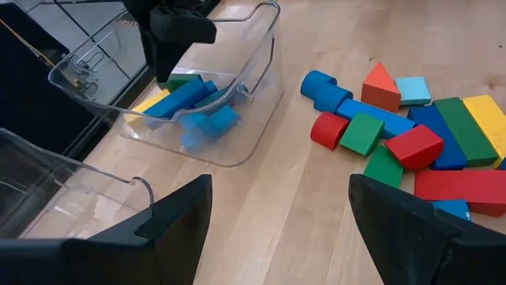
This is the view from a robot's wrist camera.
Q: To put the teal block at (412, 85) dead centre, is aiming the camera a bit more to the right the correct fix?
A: Yes
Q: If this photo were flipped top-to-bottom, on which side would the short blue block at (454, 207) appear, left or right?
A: Right
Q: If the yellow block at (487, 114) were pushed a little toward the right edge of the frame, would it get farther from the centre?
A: Yes
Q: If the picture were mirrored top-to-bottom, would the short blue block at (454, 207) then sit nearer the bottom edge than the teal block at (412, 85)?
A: No
